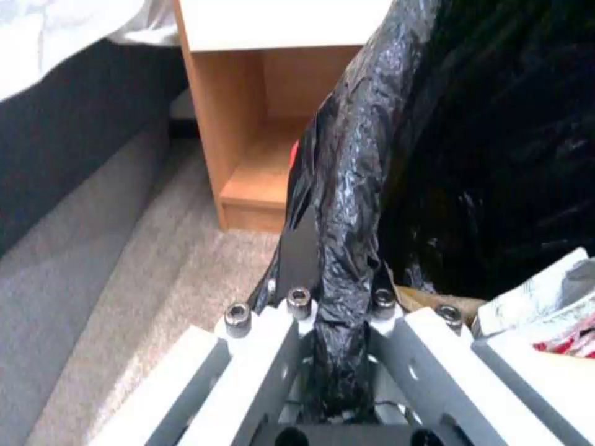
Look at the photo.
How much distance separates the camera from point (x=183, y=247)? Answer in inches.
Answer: Somewhere near 23.5 inches.
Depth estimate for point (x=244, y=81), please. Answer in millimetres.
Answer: The camera is 642 millimetres from point (x=244, y=81).
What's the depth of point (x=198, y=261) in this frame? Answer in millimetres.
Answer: 567 millimetres, roughly.
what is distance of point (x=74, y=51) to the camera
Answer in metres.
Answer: Its depth is about 0.318 metres.
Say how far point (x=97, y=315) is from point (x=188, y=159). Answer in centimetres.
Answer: My estimate is 40.7 centimetres.
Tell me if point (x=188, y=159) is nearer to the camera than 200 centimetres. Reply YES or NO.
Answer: YES
